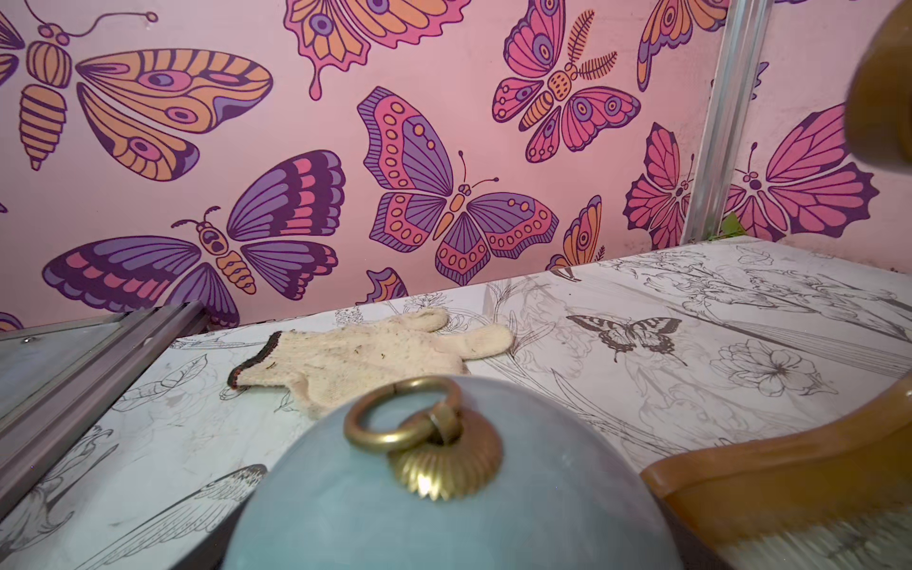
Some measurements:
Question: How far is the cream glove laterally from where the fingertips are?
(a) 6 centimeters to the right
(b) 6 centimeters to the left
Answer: (b) 6 centimeters to the left

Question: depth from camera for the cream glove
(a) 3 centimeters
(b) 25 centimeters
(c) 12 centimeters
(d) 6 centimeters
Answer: (b) 25 centimeters

